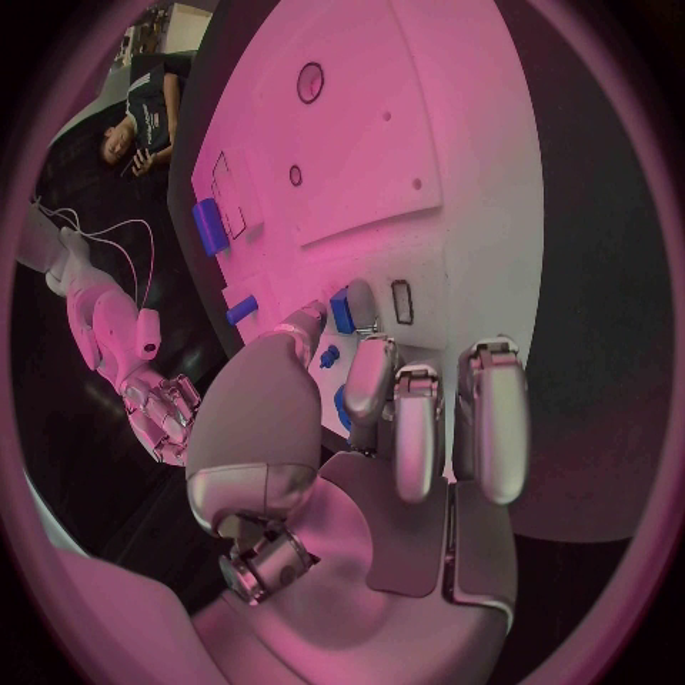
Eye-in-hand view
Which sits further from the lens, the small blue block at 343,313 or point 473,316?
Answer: The small blue block at 343,313.
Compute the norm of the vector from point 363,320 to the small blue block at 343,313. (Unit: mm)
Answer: About 14 millimetres.
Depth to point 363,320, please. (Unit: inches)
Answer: About 5.0 inches.
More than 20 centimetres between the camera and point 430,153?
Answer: No.
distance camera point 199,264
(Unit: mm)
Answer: About 367 millimetres.
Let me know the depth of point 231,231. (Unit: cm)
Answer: About 17.0 centimetres.
